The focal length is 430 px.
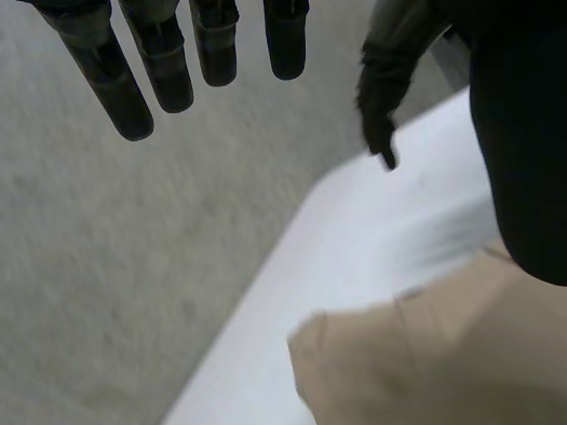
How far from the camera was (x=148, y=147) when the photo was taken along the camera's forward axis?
79.0 cm

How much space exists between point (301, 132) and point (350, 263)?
54.8cm

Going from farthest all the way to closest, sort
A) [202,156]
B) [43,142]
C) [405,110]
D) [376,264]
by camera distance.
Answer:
[405,110] > [202,156] > [43,142] > [376,264]

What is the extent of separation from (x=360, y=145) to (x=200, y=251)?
57.2 cm

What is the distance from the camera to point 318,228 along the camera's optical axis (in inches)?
30.10

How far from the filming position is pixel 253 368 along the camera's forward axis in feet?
1.815

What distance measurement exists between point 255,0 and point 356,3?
43.5 cm

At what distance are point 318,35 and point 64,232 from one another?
868 mm

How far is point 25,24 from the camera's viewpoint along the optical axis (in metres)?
0.730

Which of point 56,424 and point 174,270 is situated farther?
point 174,270

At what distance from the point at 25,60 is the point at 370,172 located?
0.611 metres

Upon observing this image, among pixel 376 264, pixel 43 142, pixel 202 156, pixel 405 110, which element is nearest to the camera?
pixel 376 264

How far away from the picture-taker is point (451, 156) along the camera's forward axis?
561mm

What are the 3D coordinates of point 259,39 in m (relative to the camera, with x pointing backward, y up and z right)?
(-1.051, 0.425, -0.058)

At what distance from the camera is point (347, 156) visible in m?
1.104

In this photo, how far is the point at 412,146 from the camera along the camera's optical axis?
0.704m

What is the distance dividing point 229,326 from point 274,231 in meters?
0.233

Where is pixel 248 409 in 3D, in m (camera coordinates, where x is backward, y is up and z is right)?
(-0.488, -0.230, -0.040)

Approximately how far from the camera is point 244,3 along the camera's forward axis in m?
1.060

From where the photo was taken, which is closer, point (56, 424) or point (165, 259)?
point (56, 424)

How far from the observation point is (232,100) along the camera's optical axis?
0.941 m

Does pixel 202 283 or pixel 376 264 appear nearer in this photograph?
pixel 376 264

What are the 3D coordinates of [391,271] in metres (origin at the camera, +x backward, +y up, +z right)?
(-0.469, -0.066, 0.121)
